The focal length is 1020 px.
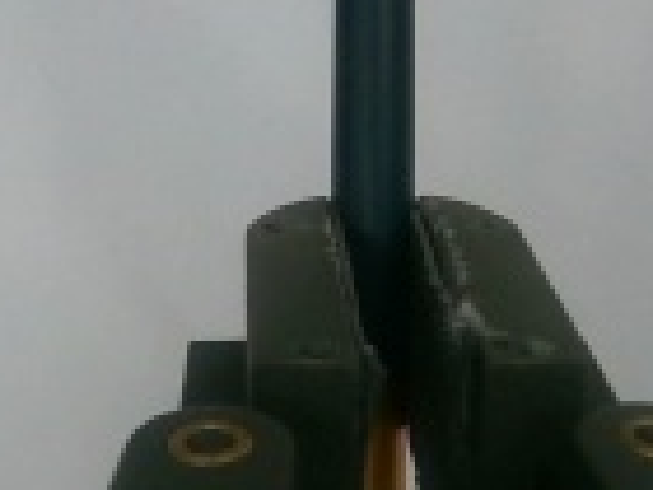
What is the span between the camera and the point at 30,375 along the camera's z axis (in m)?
0.164

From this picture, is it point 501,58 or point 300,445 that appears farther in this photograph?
point 501,58

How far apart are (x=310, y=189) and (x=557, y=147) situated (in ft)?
0.146

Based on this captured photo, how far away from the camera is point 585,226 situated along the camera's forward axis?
0.176 meters

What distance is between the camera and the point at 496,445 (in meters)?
0.079

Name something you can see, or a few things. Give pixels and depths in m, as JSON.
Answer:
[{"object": "dark handle", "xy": [380, 39], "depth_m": 0.105}]

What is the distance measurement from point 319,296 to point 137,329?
0.084 meters

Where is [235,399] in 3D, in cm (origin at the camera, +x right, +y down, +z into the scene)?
(-0.8, 1.3, 8.6)

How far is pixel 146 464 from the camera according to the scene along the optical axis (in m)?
0.071

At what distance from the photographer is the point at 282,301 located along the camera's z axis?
0.293 feet

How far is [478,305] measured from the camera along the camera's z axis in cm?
8.6

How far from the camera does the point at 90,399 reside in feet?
0.533

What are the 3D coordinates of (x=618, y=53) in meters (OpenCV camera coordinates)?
(0.053, -0.035, 0.190)

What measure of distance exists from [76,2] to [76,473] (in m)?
0.088

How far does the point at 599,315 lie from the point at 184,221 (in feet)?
0.236

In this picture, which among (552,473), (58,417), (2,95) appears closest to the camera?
(552,473)

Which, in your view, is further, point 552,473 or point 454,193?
point 454,193

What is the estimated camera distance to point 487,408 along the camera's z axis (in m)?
0.078
